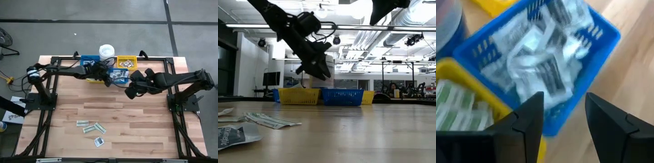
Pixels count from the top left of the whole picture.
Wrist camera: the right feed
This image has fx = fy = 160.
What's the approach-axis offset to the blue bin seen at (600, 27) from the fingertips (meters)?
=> 0.116 m forward.
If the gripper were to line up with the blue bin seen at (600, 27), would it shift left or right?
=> That's right.
